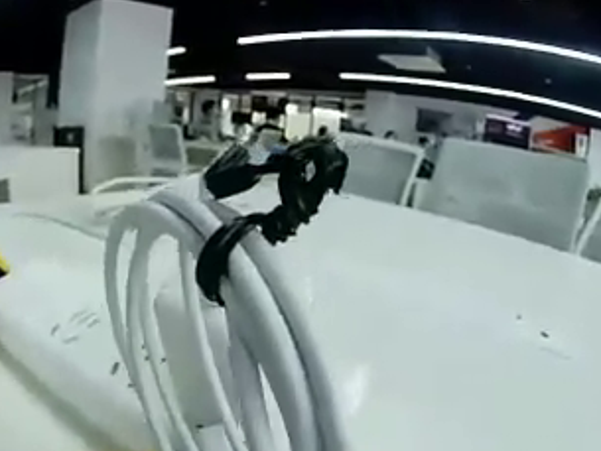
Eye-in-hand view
sensor-to-surface at <24, 156> distance (m): 1.7
the surface at <154, 170> or the surface at <400, 117> in front: surface at <154, 170>
depth to the surface at <513, 103> (m): 4.4
